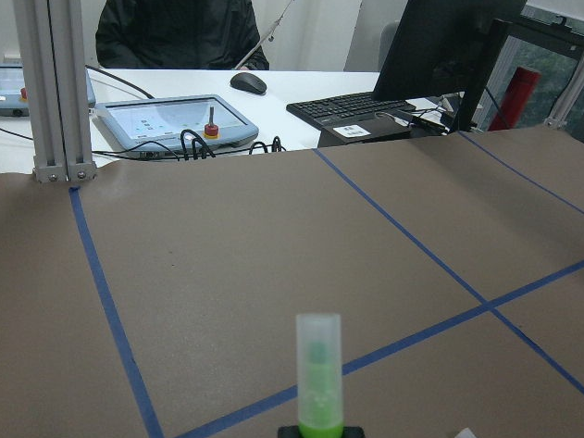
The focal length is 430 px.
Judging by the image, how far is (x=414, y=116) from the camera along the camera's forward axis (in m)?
1.18

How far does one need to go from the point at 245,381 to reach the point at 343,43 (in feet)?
7.21

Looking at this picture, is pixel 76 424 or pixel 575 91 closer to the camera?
pixel 76 424

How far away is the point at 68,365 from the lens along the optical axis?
35.2 cm

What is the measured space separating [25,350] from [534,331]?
20.48 inches

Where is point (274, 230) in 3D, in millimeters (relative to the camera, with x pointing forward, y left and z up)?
(553, 23, -14)

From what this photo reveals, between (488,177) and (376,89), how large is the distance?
30.4 centimetres

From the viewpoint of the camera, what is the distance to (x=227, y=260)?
491mm

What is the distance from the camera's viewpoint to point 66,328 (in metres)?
0.38

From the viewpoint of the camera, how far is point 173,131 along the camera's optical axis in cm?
88.3

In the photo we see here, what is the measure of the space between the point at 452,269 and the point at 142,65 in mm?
1347

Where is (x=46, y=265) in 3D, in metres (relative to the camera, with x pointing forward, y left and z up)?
(0.432, 0.248, -0.047)

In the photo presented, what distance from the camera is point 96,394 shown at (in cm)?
33.7

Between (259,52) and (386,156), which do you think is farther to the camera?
(259,52)

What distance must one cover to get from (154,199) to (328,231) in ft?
0.76

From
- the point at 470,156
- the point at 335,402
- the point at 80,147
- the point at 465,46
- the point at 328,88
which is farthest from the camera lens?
the point at 328,88

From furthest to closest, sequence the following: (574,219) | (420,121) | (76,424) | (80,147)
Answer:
(420,121) → (574,219) → (80,147) → (76,424)

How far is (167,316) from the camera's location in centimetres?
41.1

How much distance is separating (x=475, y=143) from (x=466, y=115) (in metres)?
0.17

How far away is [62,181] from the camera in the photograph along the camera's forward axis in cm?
53.9

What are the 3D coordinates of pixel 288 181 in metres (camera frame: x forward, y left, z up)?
(0.661, 0.006, 0.058)

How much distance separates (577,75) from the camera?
1069 millimetres

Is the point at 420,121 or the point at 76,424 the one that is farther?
the point at 420,121
